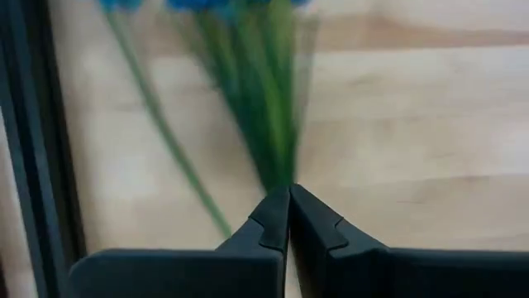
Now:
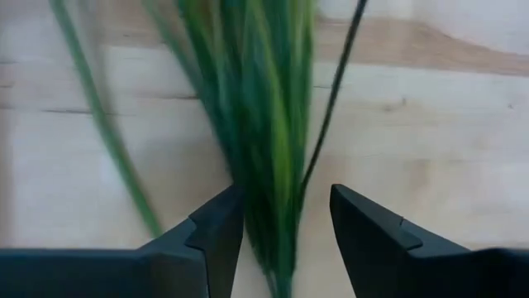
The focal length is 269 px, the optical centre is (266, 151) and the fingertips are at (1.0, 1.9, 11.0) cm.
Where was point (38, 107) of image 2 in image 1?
[110, 107]
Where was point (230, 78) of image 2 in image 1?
[239, 73]
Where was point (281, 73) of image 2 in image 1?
[271, 64]
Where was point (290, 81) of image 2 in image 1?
[278, 70]
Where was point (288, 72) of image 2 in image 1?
[275, 63]
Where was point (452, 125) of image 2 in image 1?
[409, 90]
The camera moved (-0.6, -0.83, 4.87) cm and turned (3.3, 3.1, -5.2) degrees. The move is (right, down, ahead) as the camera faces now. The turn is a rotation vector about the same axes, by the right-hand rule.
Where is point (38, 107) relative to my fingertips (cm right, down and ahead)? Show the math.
In image 1: (110, 107)
Lens distortion: small
With the camera's turn undone = (110, 107) rotated by (-3.3, -3.1, 5.2) degrees = (96, 107)
Shift in x = 96 - 38 = 58 px
Pixels from centre = 96 - 266 = -170 px
Depth = (focal length × move right - pixels from centre × move ahead) / shift = (269 × (-0.6) - (-170) × 4.87) / 58 = (-161.4 - (-827.9)) / 58 = 666.5 / 58 = 11.5 cm
Right of the camera ≈ -9.9 cm
Down from the camera ≈ -1.9 cm
From the fingertips = (right, down, depth) - fingertips = (-9.9, -1.9, 11.5) - (1.0, 1.9, 11.0) = (-10.9, -3.8, 0.5) cm
Between the fingers? no
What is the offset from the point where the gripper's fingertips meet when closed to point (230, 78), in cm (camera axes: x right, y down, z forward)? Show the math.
In image 1: (239, 73)
Lens distortion: small
With the camera's turn undone = (239, 73) rotated by (-3.3, -3.1, 5.2) degrees = (231, 86)
Shift in y = 86 - 78 = 8 px, too small to triangulate
Depth by eye ≈ 11.3 cm
Right of the camera = (x - centre x) × depth / focal length = (230 - 266) × 11.3 / 269 = -1.5 cm
Down from the camera = (y - centre y) × depth / focal length = (78 - 151) × 11.3 / 269 = -3.1 cm
From the fingertips = (right, down, depth) - fingertips = (-1.5, -3.1, 11.3) - (1.0, 1.9, 11.0) = (-2.5, -5.0, 0.3) cm
Between the fingers? no
